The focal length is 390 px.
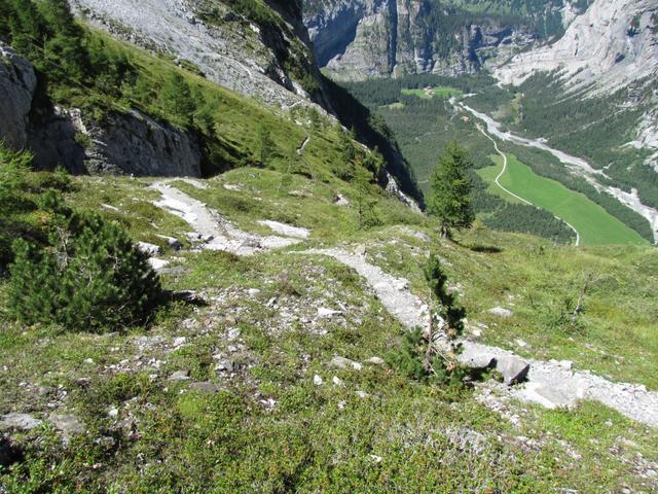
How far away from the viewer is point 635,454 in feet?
33.9

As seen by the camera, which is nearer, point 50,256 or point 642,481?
point 642,481

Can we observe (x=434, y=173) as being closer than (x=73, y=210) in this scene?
No

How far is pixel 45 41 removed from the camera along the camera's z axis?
5059 cm

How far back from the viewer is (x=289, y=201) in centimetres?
4797

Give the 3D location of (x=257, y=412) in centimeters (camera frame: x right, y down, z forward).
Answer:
(-185, 427, 1004)

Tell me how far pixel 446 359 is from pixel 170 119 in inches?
2244

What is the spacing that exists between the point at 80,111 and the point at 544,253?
49.3m

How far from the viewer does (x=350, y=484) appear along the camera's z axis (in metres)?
8.38

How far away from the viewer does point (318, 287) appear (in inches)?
765

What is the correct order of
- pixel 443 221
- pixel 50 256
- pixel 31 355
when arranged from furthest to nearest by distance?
1. pixel 443 221
2. pixel 50 256
3. pixel 31 355

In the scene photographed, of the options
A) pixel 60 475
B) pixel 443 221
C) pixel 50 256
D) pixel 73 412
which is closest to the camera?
pixel 60 475

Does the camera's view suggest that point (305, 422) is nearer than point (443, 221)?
Yes

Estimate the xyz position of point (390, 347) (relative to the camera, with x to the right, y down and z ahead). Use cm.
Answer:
(248, 406, 1573)

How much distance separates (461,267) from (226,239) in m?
17.4

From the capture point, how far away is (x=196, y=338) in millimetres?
12711

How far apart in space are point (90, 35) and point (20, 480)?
8536 centimetres

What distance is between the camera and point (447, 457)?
30.6 feet

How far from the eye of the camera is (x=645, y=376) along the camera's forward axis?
15555mm

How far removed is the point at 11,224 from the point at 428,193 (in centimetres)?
3472

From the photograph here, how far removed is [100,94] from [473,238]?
49.5m

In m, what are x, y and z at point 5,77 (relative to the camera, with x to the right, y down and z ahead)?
(-25.97, -13.58, 31.19)

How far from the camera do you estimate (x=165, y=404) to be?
31.2 ft
